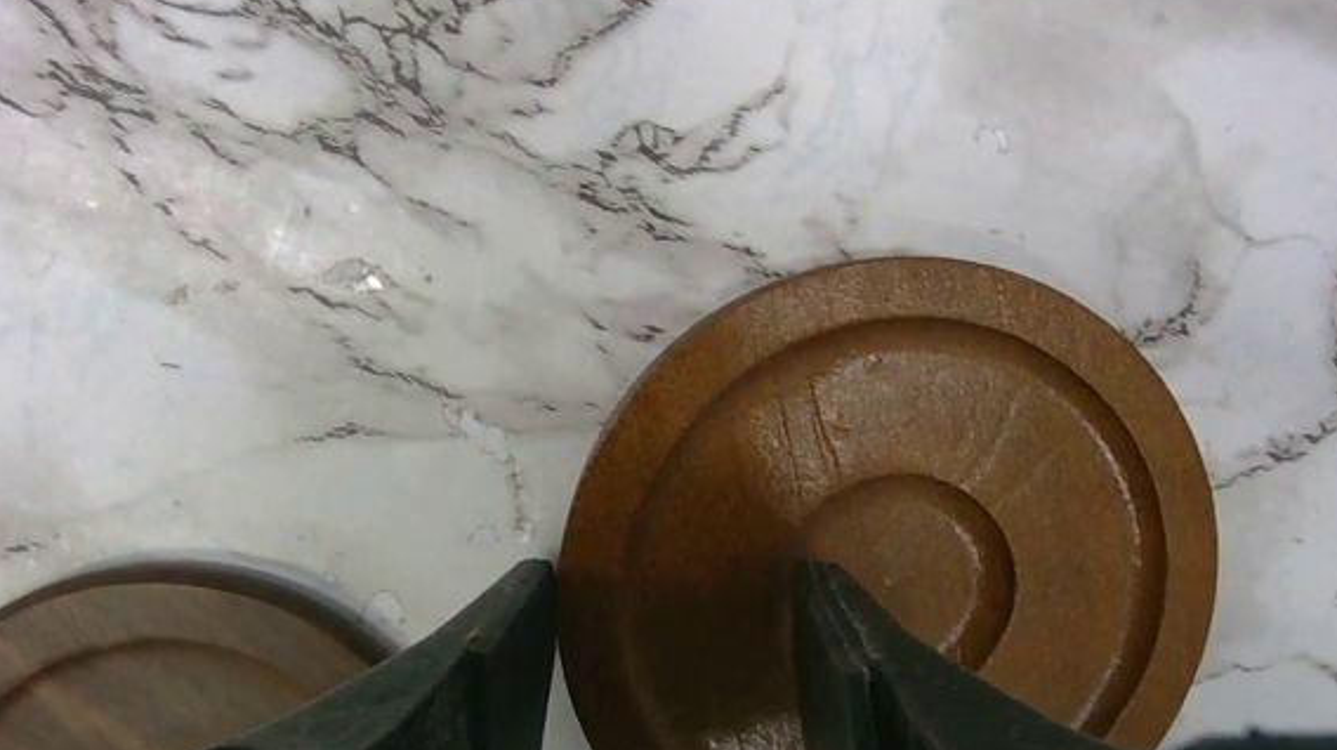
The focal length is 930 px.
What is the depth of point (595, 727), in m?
0.149
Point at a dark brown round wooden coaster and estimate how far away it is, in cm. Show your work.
Location: (930, 423)
Edges: (572, 690), (1182, 419)
Size in the image = sqrt((1182 - 572)^2 + (690 - 419)^2) = 667 px
Real size: about 10.8 cm
Distance = focal length * real size / size in the image = 930 * 10.8 / 667 = 15.1 cm
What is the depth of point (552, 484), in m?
0.151
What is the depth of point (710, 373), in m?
0.140
